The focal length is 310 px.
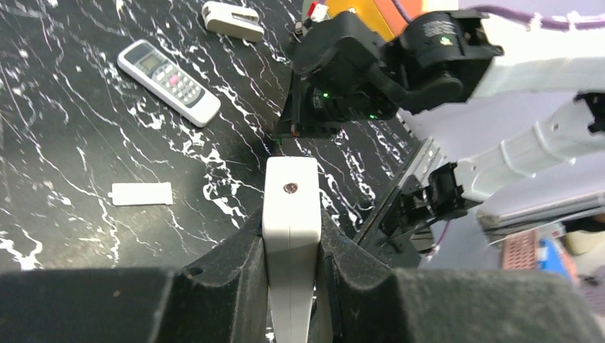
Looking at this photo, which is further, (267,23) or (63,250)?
(267,23)

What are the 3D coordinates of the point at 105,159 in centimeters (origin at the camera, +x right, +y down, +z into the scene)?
(-21.2, -1.6, 33.8)

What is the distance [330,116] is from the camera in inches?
14.77

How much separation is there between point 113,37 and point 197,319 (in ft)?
1.524

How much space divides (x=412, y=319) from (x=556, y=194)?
0.913 metres

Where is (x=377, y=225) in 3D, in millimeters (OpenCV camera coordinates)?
(147, 93, 563)

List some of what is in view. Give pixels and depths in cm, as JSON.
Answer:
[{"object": "small white flat cover", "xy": [142, 193], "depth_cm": 34.6}, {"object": "remote", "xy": [290, 207], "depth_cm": 10.4}]

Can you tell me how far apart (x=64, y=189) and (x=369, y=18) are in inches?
19.51

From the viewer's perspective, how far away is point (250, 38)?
1.800ft

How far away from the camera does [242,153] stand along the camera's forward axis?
0.451 metres

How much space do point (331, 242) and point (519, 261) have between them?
88.8 centimetres

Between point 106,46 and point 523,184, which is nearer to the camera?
point 106,46

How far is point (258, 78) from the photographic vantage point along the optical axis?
0.531 meters

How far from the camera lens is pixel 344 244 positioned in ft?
0.324

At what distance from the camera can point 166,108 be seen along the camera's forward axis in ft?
1.329

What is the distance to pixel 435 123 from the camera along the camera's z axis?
0.801m

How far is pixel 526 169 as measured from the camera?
0.431m

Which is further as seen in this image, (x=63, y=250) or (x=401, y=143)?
(x=401, y=143)
